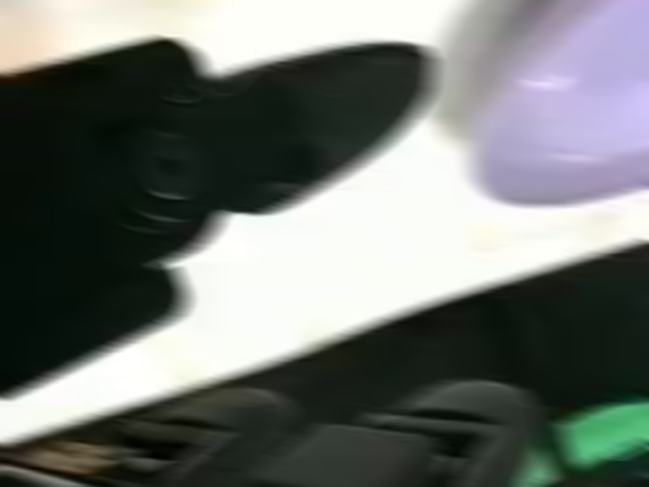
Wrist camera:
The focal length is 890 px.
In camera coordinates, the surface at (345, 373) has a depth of 35 inches.
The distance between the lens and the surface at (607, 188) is 15 inches.
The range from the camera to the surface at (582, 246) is 22 inches.
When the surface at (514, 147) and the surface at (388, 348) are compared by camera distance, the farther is the surface at (388, 348).
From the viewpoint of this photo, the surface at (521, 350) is 36 inches away.
